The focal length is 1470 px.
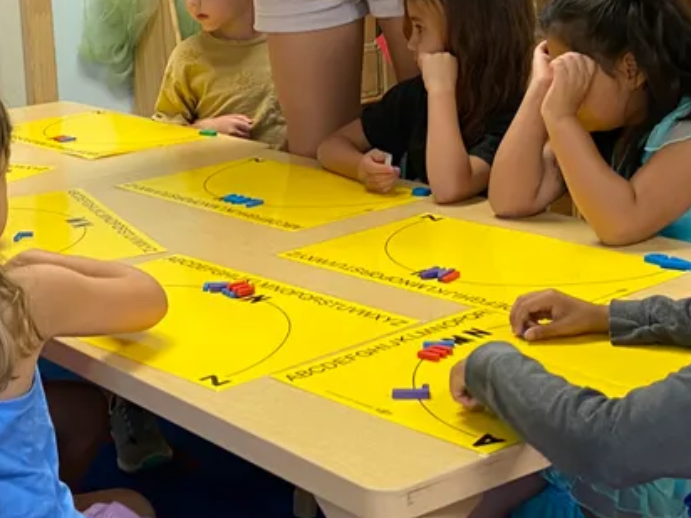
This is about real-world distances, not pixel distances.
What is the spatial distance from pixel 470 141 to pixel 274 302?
67cm

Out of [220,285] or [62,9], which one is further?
[62,9]

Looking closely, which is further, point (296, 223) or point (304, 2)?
point (304, 2)

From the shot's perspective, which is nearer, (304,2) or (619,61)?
(619,61)

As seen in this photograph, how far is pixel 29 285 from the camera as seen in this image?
4.86ft

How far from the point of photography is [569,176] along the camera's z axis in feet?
6.14

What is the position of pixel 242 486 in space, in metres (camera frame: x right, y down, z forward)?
(-0.18, 0.40, 2.64)

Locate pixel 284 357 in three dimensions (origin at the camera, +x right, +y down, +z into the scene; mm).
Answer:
(-63, 100, 1503)

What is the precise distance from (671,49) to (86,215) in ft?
2.80

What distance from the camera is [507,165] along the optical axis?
6.59ft

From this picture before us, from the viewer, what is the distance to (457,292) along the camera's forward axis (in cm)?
168

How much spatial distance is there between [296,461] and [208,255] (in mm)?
653

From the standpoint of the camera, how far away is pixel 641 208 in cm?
183

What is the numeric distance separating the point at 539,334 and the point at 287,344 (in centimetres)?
26

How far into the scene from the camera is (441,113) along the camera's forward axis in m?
2.13

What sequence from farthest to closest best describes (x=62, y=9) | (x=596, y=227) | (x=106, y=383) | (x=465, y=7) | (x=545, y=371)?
1. (x=62, y=9)
2. (x=465, y=7)
3. (x=596, y=227)
4. (x=106, y=383)
5. (x=545, y=371)

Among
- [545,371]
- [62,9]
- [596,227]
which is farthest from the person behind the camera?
[62,9]

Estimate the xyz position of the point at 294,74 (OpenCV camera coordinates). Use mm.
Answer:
(-87, -314, 2483)

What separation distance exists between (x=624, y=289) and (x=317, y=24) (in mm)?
967

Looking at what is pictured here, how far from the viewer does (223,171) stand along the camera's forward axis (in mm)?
2393

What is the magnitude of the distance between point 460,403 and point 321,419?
0.13 m

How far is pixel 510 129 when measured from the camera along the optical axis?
2012mm

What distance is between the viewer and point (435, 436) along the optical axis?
129 centimetres
